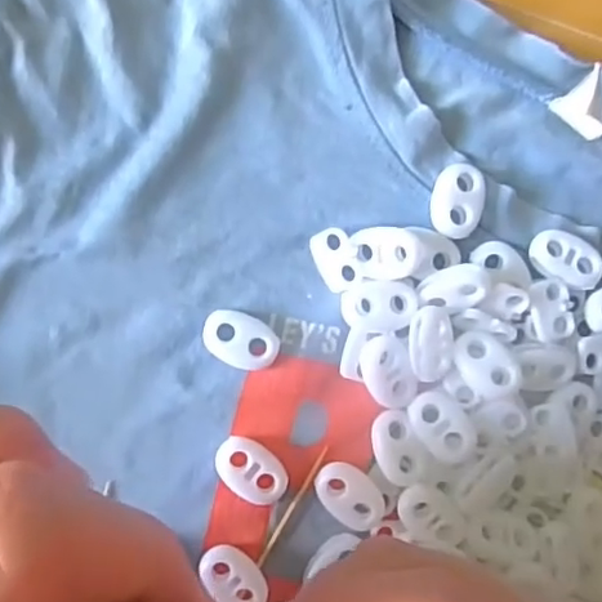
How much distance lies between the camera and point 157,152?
0.206 m

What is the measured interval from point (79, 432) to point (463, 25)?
0.547 ft

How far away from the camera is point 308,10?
211mm

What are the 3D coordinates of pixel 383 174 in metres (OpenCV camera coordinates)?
(0.025, -0.038, 0.219)

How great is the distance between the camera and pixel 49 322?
0.671ft

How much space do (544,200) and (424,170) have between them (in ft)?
0.134

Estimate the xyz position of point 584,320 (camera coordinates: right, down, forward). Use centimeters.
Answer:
(8.6, 0.6, 22.5)

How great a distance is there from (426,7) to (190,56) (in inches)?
2.88

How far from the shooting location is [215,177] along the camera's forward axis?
0.211m

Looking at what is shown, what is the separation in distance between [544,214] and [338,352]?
0.078 metres

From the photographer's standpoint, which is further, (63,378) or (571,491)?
(571,491)

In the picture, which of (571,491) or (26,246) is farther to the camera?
(571,491)

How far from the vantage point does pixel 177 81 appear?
0.686 feet

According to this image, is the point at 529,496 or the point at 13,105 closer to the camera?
the point at 13,105

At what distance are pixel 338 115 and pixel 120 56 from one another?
6.5 cm

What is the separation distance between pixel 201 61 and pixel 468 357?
0.115 metres

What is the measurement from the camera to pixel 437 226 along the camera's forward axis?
218 millimetres

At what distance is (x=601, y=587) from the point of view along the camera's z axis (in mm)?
222

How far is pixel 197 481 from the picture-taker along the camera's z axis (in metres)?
0.213

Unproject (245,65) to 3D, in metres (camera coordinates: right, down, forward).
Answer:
(-0.016, -0.069, 0.210)

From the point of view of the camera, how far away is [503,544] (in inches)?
8.52
